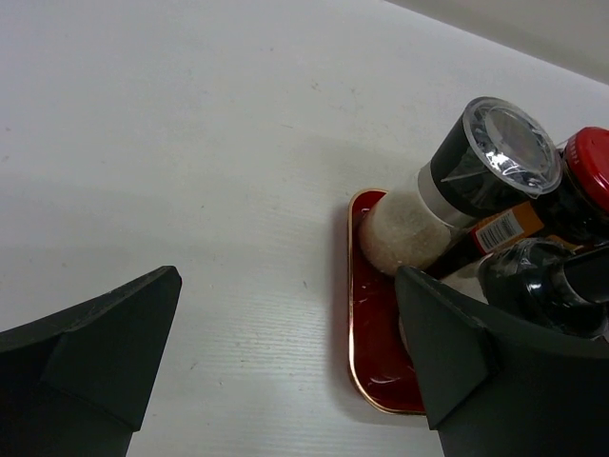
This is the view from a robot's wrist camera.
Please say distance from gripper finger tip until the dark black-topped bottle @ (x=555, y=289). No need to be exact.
About 13 cm
